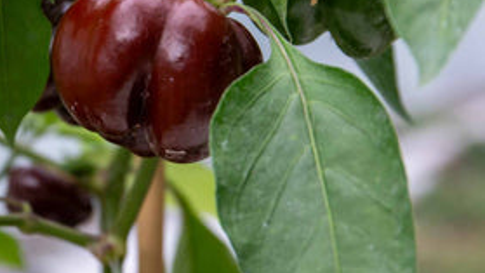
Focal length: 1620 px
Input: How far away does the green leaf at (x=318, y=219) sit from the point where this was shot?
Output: about 31.3 cm
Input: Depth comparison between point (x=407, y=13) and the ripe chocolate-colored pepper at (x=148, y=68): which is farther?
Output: the ripe chocolate-colored pepper at (x=148, y=68)
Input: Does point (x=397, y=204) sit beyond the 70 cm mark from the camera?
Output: no
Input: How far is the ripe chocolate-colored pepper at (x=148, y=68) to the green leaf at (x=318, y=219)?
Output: about 6.0 cm
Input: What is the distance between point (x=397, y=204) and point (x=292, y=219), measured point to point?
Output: about 2.0 cm
